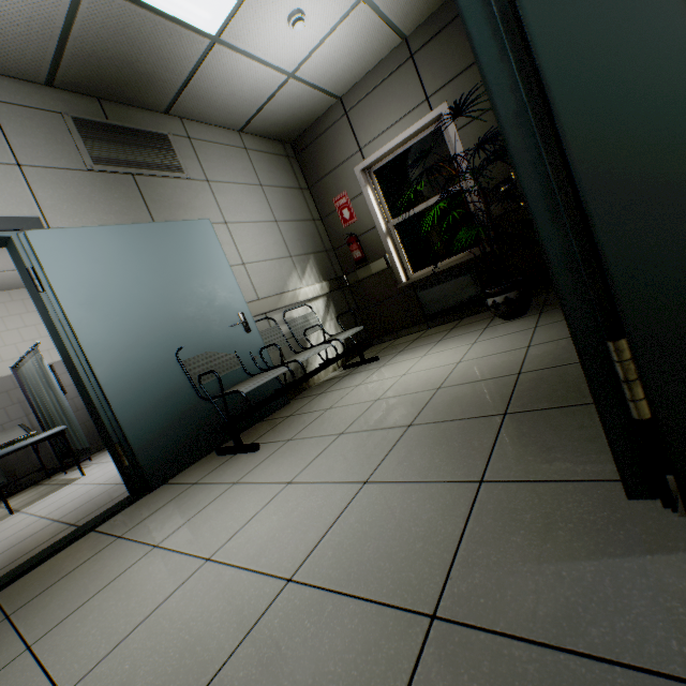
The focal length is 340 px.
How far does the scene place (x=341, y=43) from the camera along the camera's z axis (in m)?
3.60

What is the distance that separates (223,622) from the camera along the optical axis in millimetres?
1029

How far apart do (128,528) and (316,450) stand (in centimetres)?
123

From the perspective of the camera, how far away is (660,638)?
1.93ft

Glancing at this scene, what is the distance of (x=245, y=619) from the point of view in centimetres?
101

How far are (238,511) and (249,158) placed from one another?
4239 millimetres

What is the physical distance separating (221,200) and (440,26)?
3.05 metres

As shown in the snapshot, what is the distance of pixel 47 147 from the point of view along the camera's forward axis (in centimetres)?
268

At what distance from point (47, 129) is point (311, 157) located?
10.4 feet

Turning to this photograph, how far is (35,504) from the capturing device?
13.0 feet

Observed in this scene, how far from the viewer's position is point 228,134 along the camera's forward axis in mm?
4223

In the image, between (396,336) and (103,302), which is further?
(396,336)

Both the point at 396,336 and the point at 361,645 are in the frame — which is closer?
the point at 361,645

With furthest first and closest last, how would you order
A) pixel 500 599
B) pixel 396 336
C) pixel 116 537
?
pixel 396 336, pixel 116 537, pixel 500 599

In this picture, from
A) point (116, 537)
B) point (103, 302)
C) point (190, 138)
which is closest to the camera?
point (116, 537)

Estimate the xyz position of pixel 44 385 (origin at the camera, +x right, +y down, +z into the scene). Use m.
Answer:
(-4.43, 0.63, 5.09)

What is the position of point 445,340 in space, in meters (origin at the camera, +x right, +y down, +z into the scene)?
(1.09, -0.03, 3.65)

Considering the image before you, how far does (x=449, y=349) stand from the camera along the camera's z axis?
10.4ft

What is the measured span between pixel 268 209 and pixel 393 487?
13.1 ft

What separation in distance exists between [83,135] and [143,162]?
47 cm

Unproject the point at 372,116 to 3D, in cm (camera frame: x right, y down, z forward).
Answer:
(38, -290, 439)

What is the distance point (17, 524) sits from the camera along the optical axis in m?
3.34

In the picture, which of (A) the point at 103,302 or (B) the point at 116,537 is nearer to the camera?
(B) the point at 116,537
